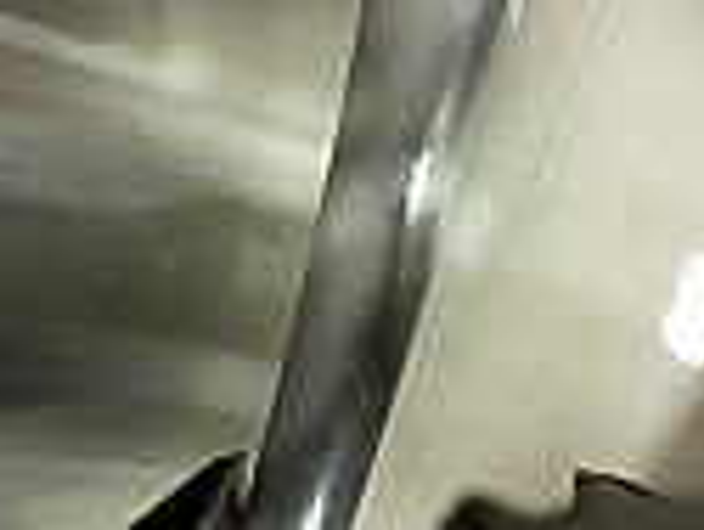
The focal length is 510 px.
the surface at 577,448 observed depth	88.8 cm
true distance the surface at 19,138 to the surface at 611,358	87.7 cm
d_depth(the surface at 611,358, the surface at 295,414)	69.8 cm
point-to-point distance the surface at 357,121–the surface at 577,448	90.4 cm
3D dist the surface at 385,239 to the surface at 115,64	11.1 cm
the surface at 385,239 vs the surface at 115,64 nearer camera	the surface at 385,239
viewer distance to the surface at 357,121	15.2 cm
